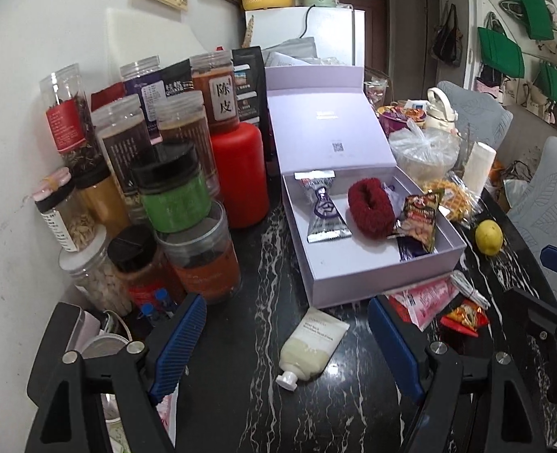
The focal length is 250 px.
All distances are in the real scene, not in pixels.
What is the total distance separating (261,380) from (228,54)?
0.40 meters

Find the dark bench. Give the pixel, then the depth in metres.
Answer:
(245, 421), 0.192 metres

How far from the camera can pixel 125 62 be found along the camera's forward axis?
299 millimetres

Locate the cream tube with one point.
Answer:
(313,347)

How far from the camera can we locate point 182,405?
0.20m

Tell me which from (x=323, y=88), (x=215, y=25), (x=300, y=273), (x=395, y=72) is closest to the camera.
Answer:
(x=300, y=273)

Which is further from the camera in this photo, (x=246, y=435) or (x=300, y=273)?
(x=300, y=273)

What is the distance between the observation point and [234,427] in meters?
0.19

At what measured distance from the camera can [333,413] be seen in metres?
0.19

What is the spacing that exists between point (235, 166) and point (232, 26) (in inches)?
37.93

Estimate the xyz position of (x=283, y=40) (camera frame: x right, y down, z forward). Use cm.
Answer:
(1.7, -78.5, 84.2)

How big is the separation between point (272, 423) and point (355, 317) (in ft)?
0.51

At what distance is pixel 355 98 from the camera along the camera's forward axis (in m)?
0.48

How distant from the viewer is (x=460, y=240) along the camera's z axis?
0.28 m

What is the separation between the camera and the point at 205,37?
61.0 cm

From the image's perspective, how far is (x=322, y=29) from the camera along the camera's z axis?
2.622 feet

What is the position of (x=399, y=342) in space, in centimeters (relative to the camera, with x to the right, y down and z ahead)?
(4.4, 4.2, 7.6)

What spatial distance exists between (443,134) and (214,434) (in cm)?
60.2

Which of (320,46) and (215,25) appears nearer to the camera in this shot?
(215,25)
